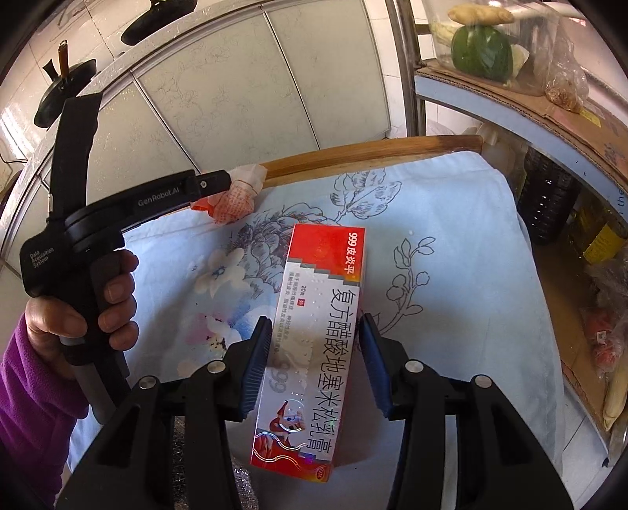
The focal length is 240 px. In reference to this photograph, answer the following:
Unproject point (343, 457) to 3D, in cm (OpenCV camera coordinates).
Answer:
(1.6, 11.0, 10.0)

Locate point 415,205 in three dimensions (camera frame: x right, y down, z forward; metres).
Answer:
(0.073, -0.039, 0.162)

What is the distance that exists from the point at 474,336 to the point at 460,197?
97 millimetres

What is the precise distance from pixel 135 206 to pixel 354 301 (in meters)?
0.127

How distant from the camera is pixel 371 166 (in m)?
0.207

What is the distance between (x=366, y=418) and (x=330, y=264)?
8.9cm

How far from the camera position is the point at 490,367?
0.098m

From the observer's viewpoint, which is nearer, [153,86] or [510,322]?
[510,322]

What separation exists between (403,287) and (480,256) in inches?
2.24

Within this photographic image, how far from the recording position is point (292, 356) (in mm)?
113

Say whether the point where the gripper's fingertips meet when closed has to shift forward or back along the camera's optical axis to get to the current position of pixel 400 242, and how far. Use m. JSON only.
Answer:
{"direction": "forward", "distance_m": 0.028}

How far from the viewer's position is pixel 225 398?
6.5 centimetres

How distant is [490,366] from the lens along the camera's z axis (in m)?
0.098

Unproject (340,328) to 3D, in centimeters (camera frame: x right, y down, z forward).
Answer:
(1.3, 3.4, 11.5)

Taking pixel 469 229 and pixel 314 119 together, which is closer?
pixel 469 229

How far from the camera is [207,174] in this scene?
0.551ft

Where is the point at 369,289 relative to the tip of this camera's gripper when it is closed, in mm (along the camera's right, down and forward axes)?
(34, -17, 22)

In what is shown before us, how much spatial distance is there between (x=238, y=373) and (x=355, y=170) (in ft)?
0.630

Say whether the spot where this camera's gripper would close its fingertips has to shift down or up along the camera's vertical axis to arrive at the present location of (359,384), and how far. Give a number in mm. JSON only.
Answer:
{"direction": "down", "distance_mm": 34}

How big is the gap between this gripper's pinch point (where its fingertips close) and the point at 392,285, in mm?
55

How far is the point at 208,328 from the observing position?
0.560ft

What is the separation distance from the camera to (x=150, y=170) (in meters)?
0.546

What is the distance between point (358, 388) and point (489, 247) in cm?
12.1

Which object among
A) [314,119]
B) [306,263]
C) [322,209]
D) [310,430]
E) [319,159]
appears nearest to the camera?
[310,430]

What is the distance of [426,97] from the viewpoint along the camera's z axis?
29.1cm

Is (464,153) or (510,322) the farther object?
(464,153)

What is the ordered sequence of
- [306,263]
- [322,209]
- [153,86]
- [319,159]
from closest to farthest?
[306,263] < [322,209] < [319,159] < [153,86]
